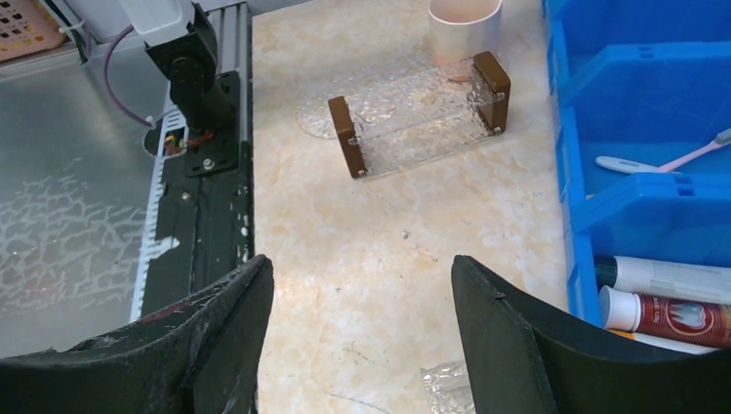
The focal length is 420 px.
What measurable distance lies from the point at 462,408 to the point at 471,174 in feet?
0.798

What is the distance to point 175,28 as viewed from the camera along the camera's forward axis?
1.486 ft

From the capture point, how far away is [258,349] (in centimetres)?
12.8

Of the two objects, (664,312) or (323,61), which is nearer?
(664,312)

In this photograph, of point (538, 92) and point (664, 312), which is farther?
point (538, 92)

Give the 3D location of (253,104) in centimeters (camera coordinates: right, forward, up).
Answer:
(-16.2, 61.2, 14.7)

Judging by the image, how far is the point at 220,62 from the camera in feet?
2.243

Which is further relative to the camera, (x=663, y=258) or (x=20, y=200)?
(x=20, y=200)

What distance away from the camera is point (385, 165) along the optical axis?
49.9cm

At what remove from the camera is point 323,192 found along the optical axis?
496 millimetres

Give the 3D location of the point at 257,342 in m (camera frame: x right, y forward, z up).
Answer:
(-0.033, 0.128, -0.041)

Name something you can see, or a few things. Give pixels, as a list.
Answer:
- pink mug [465,18]
- clear textured tray [416,115]

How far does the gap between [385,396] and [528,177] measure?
27.0cm

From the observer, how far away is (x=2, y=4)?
2.334ft

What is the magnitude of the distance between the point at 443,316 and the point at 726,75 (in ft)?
1.103

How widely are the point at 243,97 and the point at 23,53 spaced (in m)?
0.500

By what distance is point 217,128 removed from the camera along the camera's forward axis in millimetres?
575

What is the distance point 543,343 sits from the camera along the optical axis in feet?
0.243
